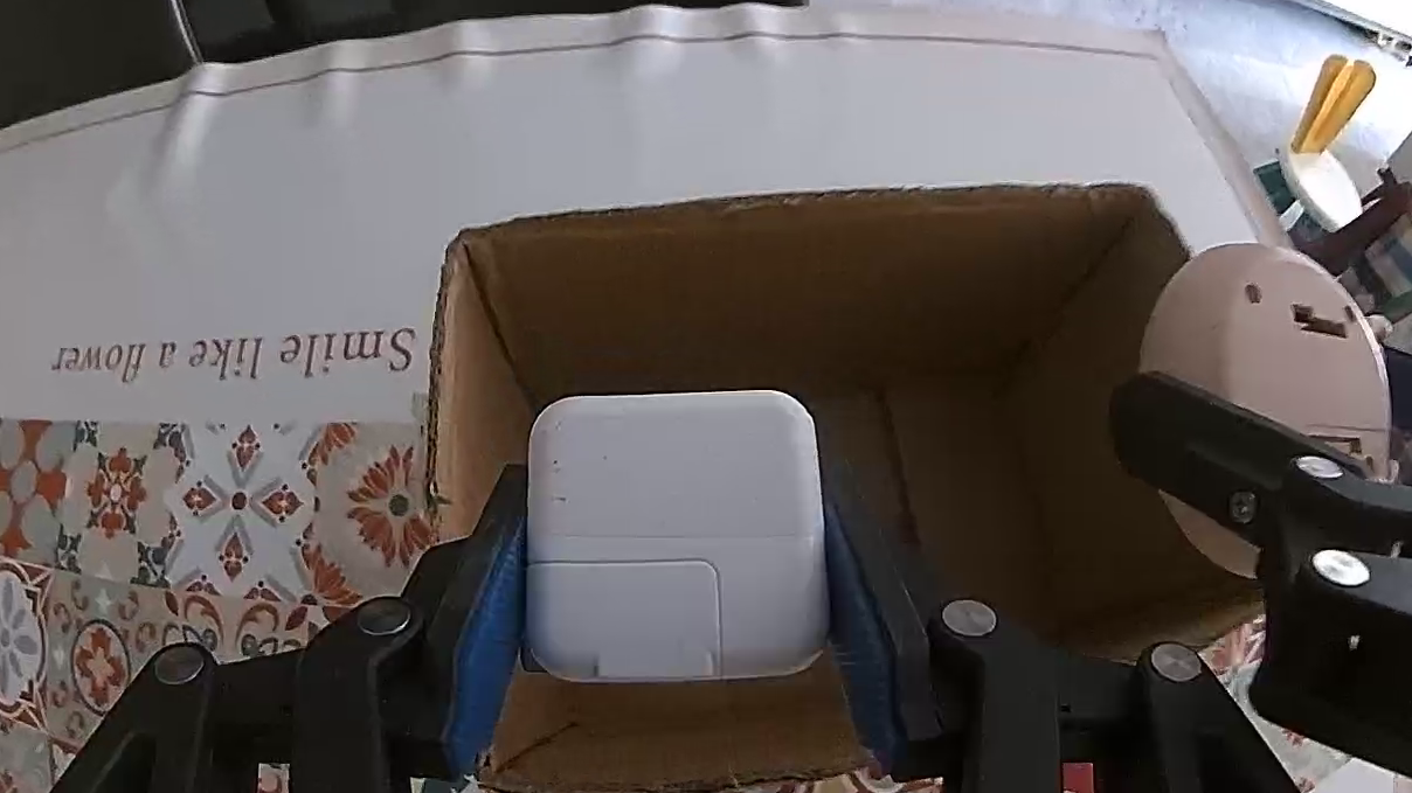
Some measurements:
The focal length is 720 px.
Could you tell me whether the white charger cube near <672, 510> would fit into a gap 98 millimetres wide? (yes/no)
Yes.
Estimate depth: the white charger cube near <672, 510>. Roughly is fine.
10 centimetres.
